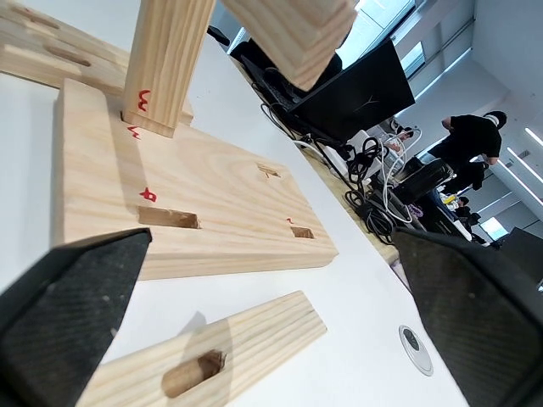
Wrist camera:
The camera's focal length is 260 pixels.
Question: What's the range from the camera to the surface at (376, 280)?
Answer: 35.9 centimeters or so.

Question: In terms of depth, which comes first from the camera: the surface at (251, 218) or the surface at (118, 377)?
Answer: The surface at (118, 377) is nearer the lens.

Question: Estimate, in the real 3D scene, the distance from the surface at (128, 385) to the surface at (118, 377).
Answer: roughly 0.5 centimeters

Question: Estimate how far from the lens the surface at (130, 268) is.
Answer: It's roughly 8.0 centimeters from the lens.

Question: What's the depth to the surface at (35, 256)?
Answer: Maybe 12.3 centimeters.

Question: Can you measure the surface at (133, 366) to the surface at (251, 218)?
Answer: About 12.9 centimeters, straight-line.

Question: From where this photo was taken, how far away is the surface at (128, 385)?
Answer: The camera is 9.8 centimeters from the surface at (128, 385).

